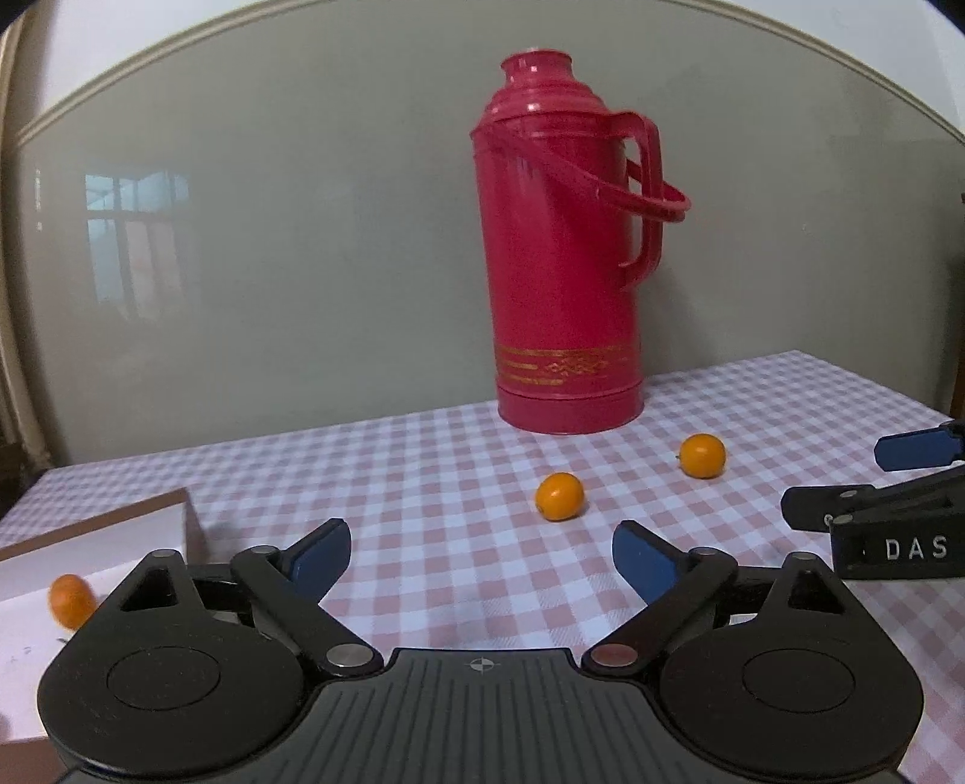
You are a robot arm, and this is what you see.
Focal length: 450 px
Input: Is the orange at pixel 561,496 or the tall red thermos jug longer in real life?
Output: tall red thermos jug
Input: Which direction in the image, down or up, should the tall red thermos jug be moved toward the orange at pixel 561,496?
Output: down
